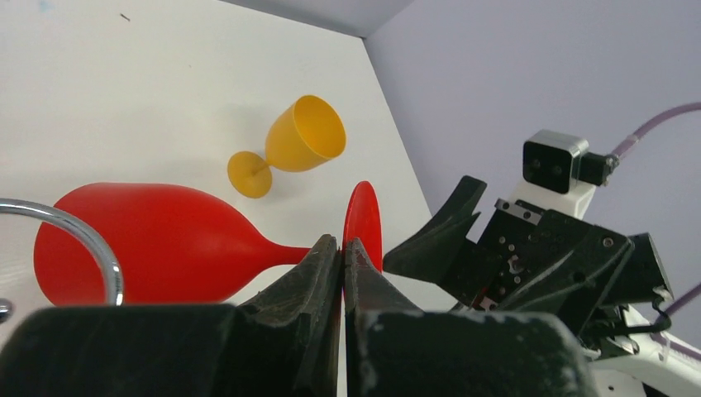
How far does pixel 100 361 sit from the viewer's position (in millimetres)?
32

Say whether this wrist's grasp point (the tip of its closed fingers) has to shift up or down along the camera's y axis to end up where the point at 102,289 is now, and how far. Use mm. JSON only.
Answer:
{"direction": "down", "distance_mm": 25}

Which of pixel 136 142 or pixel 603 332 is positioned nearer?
pixel 603 332

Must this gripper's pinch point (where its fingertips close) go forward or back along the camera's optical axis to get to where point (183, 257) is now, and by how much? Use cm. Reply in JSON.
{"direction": "forward", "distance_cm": 2.5}

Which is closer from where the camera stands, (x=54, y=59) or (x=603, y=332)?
(x=603, y=332)

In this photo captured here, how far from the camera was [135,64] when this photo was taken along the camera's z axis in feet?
1.520

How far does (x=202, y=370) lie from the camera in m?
0.031

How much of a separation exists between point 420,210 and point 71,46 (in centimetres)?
69.1

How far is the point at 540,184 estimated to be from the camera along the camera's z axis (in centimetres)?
28.4

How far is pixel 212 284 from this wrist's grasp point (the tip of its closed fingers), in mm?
79

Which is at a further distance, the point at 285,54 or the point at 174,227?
the point at 285,54

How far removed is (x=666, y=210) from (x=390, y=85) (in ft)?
2.100

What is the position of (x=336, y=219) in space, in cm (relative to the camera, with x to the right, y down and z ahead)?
(-3.5, 3.0, 64.3)

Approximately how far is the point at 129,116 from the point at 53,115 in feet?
0.244

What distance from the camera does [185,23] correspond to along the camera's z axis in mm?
540

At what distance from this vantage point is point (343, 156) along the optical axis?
0.712 m

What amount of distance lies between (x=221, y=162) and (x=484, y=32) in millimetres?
622

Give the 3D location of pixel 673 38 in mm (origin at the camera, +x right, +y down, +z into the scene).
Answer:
(534, -276, 597)

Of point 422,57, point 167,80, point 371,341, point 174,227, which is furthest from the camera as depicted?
point 422,57

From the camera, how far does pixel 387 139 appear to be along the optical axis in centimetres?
85.0

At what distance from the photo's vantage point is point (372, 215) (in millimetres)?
174

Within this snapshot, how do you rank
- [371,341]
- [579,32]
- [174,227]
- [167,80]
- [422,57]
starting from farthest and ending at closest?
[422,57] → [579,32] → [167,80] → [174,227] → [371,341]

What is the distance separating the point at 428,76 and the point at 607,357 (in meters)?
0.694

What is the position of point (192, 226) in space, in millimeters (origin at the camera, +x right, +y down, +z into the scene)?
(-82, 12, 179)

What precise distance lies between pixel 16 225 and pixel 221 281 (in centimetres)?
29.1

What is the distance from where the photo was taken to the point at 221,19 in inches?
23.35

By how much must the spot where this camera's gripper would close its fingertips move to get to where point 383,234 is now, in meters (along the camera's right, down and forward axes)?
(0.063, 0.048, 0.582)
